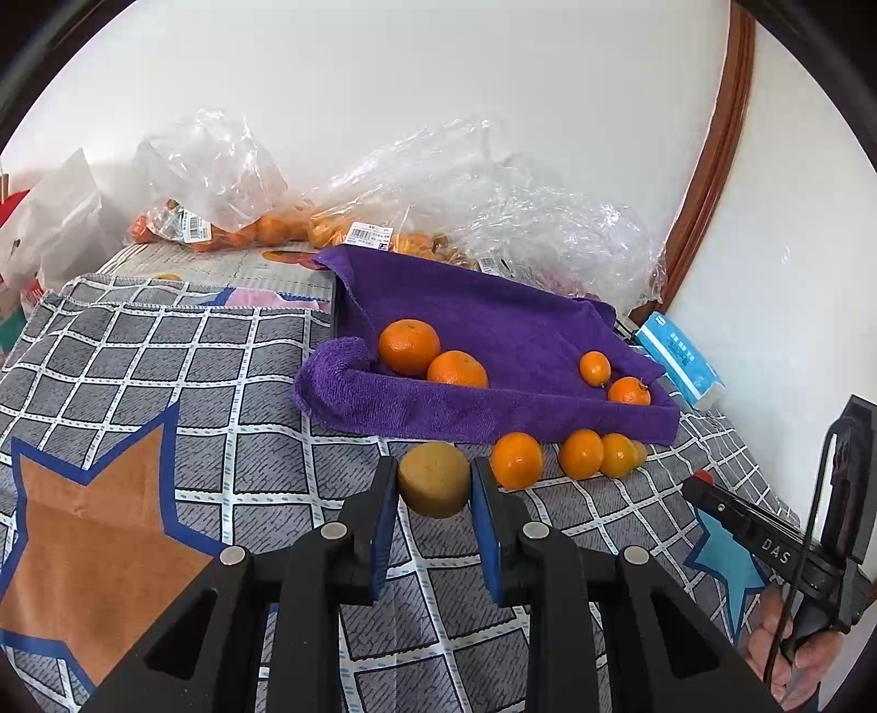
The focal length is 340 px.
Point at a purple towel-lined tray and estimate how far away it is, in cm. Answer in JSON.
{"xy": [439, 409], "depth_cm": 18.5}
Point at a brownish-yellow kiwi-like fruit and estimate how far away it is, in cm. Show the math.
Location: (433, 479)
Endpoints: (434, 441), (434, 518)
Apparent size = 518 − 441 = 77 px
Actual size ≈ 2.6 cm
Depth = focal length × actual size / apparent size = 340 × 2.6 / 77 = 11.5 cm
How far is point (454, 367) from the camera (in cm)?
20.6
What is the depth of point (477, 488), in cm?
10.2
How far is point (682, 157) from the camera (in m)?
0.451
